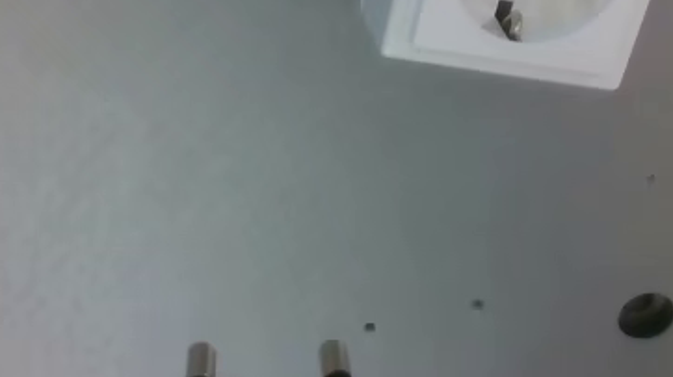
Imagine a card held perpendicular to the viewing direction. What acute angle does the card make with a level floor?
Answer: about 28 degrees
